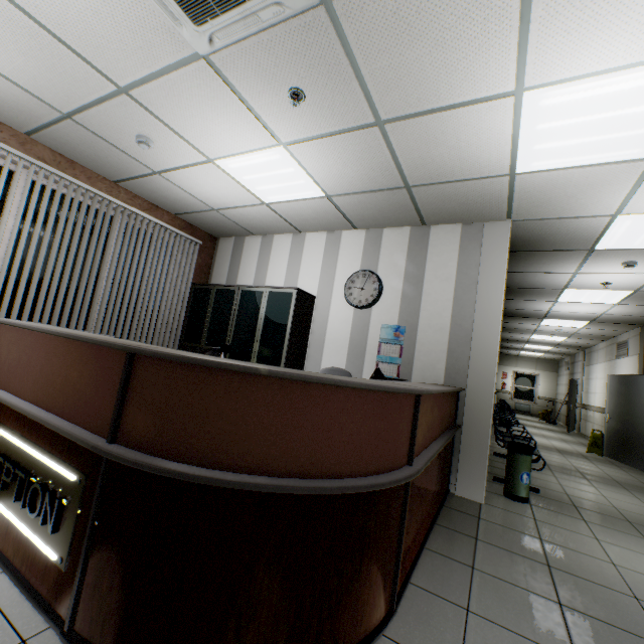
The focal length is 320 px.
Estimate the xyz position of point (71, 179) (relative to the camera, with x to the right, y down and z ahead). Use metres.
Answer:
(-3.18, -1.81, 4.09)

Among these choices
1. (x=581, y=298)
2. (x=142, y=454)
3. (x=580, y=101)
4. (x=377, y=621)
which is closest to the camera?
(x=142, y=454)

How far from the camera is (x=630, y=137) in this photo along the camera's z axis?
7.99ft

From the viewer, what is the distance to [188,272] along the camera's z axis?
5.83m

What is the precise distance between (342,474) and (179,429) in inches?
28.1

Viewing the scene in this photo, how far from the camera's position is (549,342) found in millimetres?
12375

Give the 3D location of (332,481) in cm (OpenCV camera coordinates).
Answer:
(4, 67, 135)

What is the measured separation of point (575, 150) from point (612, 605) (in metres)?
3.31

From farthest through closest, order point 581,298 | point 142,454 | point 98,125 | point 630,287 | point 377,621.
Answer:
point 581,298 → point 630,287 → point 98,125 → point 377,621 → point 142,454

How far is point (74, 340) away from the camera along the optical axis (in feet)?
5.53

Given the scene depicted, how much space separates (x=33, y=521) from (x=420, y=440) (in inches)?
81.8

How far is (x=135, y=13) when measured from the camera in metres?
2.10

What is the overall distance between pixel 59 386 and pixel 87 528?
73cm

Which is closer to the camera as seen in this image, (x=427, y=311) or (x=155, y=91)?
(x=155, y=91)

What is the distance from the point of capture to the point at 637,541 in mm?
3180

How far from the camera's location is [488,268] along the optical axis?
3.94 meters

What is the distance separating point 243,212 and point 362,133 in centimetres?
263

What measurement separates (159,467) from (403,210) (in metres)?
3.86

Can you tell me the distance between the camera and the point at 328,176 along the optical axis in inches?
142

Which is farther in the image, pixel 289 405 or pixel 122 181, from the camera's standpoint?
pixel 122 181

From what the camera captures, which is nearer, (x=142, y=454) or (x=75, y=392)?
(x=142, y=454)

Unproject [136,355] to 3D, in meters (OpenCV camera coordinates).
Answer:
(-0.83, 0.15, 1.43)

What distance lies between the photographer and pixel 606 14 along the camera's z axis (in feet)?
5.56
